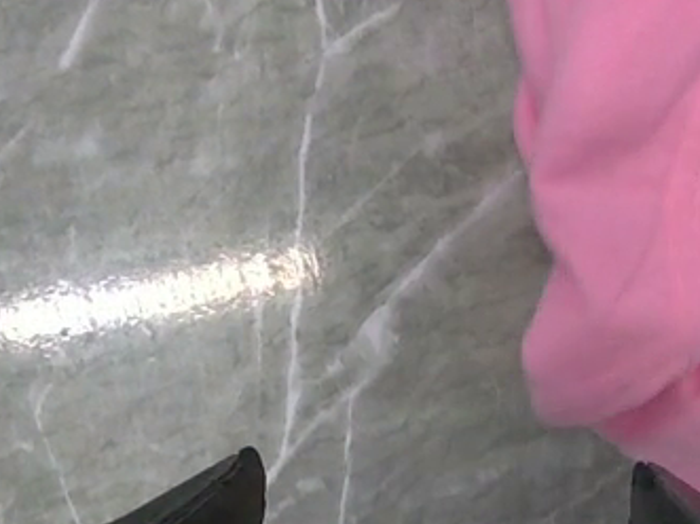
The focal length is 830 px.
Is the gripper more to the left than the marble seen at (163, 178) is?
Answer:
Nope.
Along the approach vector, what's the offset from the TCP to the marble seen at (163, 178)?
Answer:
5.4 inches.
